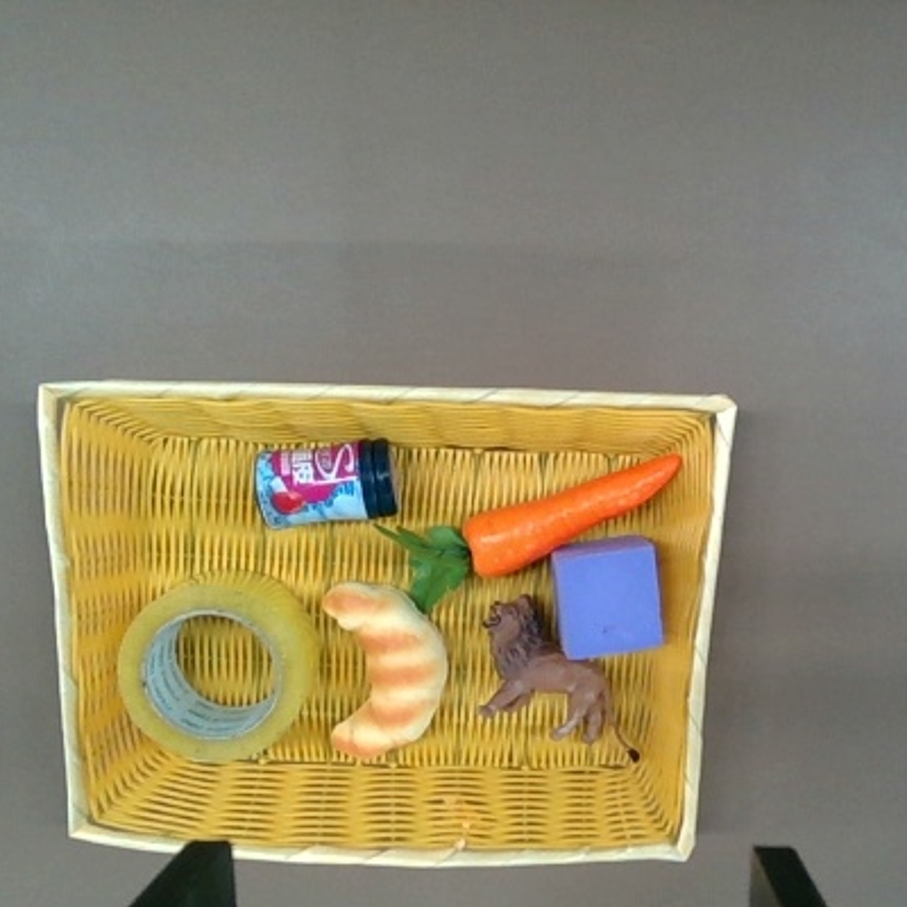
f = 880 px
[request] Horizontally in the camera view, the space between the carrot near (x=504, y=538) and the tape lies on which side of the tape, right or left? Format: JSON
[reply] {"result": "right"}
[request] If this photo were rotated 180 degrees, which would then sit nearer the top edge, the tape or the carrot? Format: JSON
[reply] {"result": "the tape"}
[request] If held right in front of the wrist camera, which would block more of the view, the yellow basket near (x=148, y=459) or the tape? Format: JSON
[reply] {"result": "the yellow basket"}
[request] If the tape stays put and the carrot is nudged so they touch, which way is the carrot nudged, left or right, as the camera sees it? Format: JSON
[reply] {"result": "left"}
[request] Reading the photo left to right like a line of English text, do you come to the yellow basket near (x=148, y=459) after or before the photo's centre? Format: JSON
[reply] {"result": "before"}
